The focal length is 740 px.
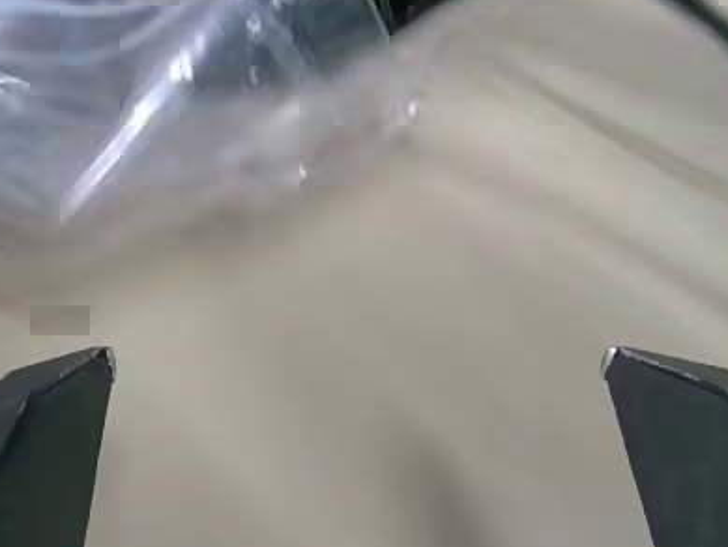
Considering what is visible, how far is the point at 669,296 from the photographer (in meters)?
0.205

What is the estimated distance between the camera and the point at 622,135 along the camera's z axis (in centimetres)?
25.0

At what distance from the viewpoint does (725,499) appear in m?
0.078

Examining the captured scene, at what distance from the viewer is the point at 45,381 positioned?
79mm

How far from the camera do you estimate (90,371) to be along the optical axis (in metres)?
0.089

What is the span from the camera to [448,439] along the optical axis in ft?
0.506

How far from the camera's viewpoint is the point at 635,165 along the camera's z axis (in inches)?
9.50

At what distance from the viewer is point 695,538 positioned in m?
0.082

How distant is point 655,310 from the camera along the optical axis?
0.201 metres
